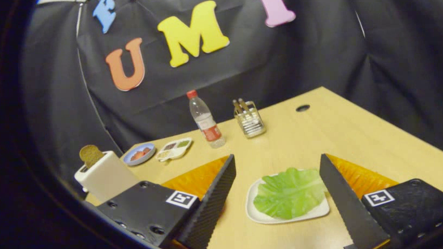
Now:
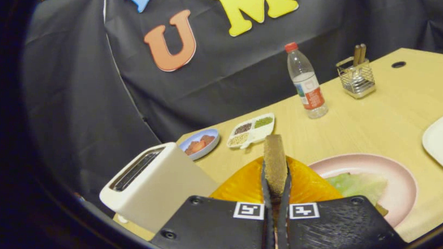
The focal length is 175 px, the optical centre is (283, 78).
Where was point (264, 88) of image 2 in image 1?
hidden
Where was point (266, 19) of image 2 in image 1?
[200, 53]
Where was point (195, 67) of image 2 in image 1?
[144, 90]
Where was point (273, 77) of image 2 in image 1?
hidden
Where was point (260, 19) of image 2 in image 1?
[196, 54]
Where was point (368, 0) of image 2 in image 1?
[302, 34]
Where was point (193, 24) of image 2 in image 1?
[143, 51]
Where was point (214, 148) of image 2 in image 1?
[149, 158]
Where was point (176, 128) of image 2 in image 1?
[131, 138]
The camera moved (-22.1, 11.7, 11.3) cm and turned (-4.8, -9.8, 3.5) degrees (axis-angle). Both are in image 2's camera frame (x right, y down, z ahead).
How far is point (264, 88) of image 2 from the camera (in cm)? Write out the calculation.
In image 1: hidden, so can't triangulate
Depth by eye ~ 82.3 cm
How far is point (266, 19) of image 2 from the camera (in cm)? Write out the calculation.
In image 1: (200, 53)
Lens distortion: too large to triangulate
Depth by eye ~ 77.4 cm
